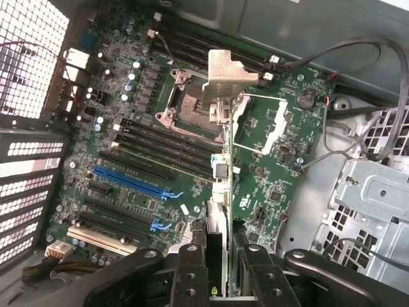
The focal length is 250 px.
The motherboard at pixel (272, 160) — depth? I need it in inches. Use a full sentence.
The range from the camera to the motherboard at pixel (272, 160) is 12.3 in.
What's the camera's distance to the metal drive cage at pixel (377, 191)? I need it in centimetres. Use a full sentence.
The metal drive cage at pixel (377, 191) is at a depth of 23.2 cm.
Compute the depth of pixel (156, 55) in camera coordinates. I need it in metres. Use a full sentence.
The z-distance from the camera to pixel (156, 55) is 0.305 m.
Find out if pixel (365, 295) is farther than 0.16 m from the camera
no
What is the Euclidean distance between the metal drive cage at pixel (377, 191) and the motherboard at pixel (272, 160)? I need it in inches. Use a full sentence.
The motherboard at pixel (272, 160) lies at a distance from the metal drive cage at pixel (377, 191) of about 4.5 in.
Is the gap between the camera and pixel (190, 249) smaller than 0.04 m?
no
